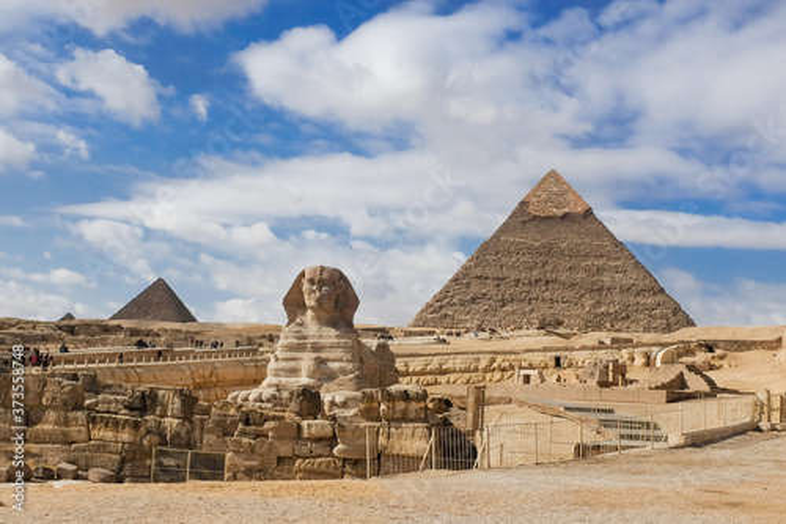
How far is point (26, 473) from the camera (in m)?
8.316
